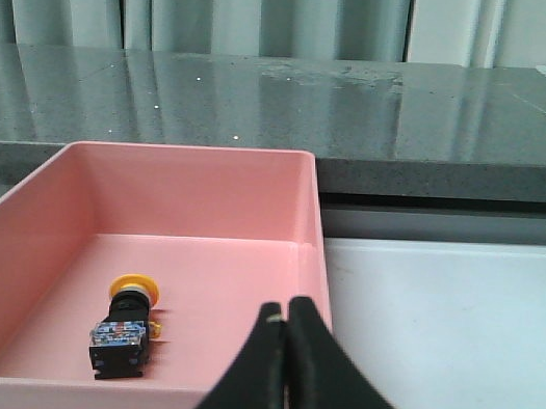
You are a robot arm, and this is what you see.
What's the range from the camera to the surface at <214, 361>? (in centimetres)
36.6

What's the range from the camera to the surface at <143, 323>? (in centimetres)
35.4

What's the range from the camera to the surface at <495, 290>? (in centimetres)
46.4

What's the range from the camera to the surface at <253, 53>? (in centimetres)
99.1

